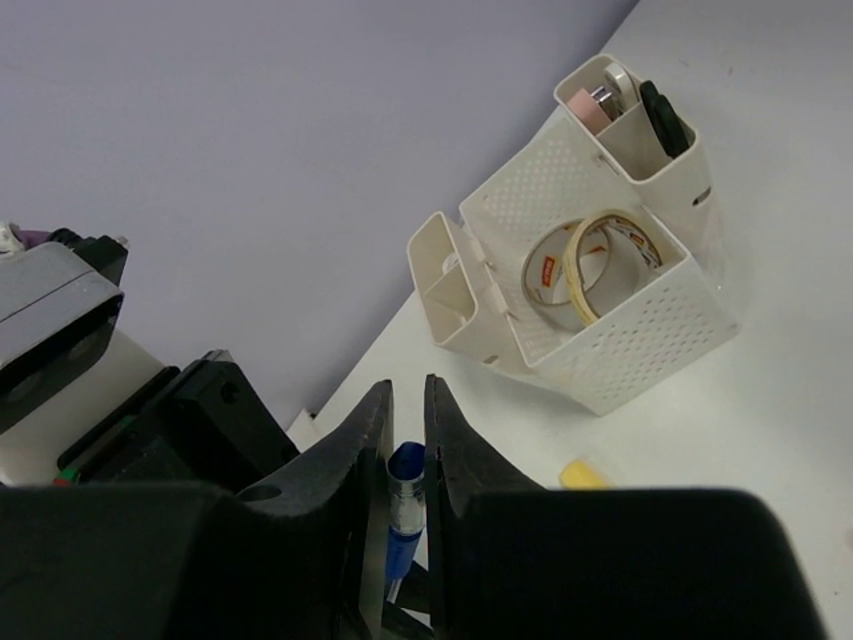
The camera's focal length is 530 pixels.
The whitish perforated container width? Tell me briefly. It's about 19.3 centimeters across.
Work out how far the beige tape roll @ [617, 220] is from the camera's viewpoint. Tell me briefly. Looks like 40.5 centimeters.
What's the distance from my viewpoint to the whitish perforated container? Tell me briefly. The depth is 47.4 centimeters.
